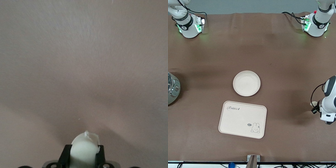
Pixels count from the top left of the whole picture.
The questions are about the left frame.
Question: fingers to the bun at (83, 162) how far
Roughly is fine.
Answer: about 3 centimetres

